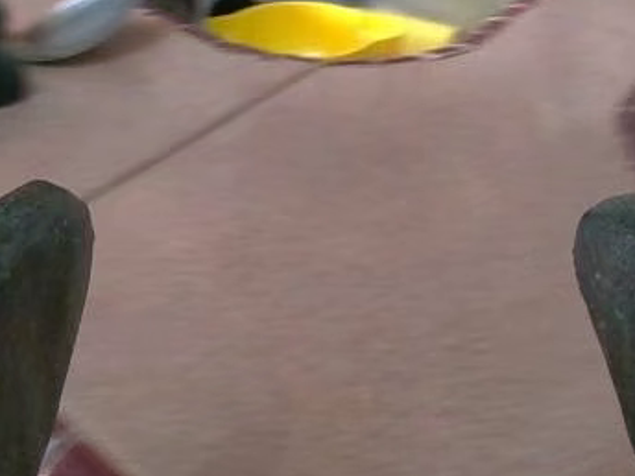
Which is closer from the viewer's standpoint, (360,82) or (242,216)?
(242,216)

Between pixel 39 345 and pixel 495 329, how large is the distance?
0.130 metres

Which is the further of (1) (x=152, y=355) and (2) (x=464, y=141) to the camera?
(2) (x=464, y=141)

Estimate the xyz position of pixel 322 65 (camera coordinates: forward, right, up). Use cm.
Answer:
(28.1, 0.2, 6.7)

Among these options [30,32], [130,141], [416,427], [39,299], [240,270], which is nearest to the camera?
[39,299]

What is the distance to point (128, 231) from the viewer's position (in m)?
0.203

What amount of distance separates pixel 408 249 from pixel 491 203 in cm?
3.5

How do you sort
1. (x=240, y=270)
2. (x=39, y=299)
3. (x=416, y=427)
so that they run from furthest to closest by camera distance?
(x=240, y=270), (x=416, y=427), (x=39, y=299)

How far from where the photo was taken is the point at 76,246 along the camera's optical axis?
0.092 m

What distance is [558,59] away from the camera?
0.972 feet

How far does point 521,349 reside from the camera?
182 millimetres

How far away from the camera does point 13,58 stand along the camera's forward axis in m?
0.249

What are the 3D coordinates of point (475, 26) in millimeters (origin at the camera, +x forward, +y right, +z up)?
(319, 69, 93)

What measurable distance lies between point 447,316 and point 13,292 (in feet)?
0.433

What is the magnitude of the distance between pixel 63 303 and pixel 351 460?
88mm

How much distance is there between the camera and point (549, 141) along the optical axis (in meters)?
0.251

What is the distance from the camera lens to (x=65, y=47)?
26.7cm

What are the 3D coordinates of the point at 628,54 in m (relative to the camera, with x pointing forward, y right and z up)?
(0.305, 0.129, 0.076)

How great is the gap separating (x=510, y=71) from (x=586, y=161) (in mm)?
60

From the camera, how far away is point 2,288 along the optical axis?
71mm

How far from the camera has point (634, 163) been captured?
245 millimetres

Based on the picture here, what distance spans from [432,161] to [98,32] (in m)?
0.135

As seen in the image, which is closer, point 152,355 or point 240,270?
point 152,355
